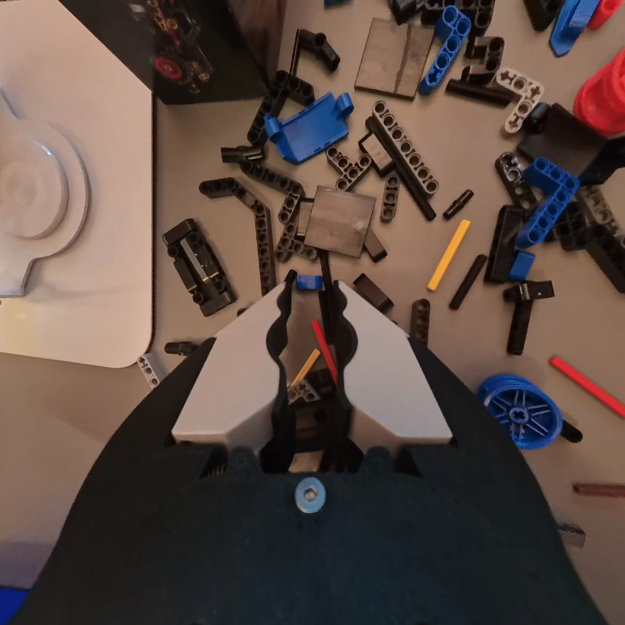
the point at (321, 263) camera depth: 15.1 centimeters
deeper object, the point at (190, 396) vs the point at (436, 86): The point at (436, 86)
depth reading for the point at (343, 231): 14.2 centimeters
distance between the point at (343, 231) and the point at (190, 396): 10.9 centimeters
